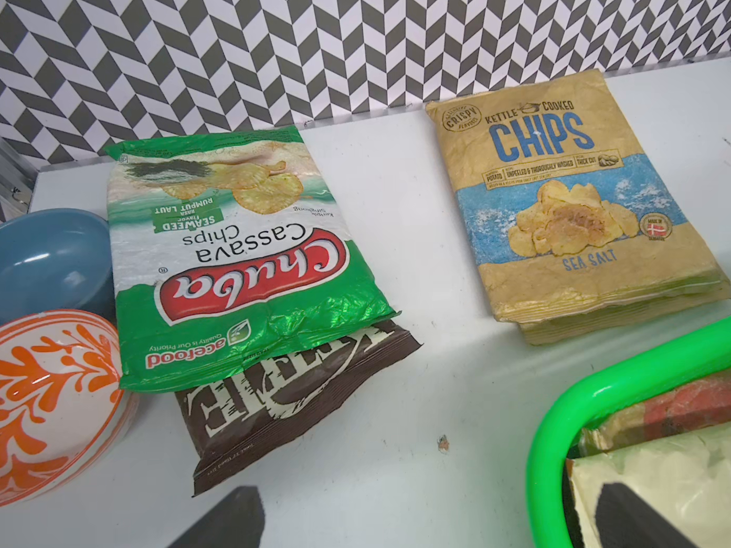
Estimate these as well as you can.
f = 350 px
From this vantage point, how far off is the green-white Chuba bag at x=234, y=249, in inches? Estimated at 13in.
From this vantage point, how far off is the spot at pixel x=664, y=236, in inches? Estimated at 12in.
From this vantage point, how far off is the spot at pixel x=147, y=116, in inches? Estimated at 18in.
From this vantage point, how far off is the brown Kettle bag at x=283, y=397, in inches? Estimated at 10in.
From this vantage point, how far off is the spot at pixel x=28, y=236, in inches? Estimated at 15in.
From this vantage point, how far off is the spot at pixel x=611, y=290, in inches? Estimated at 12in.
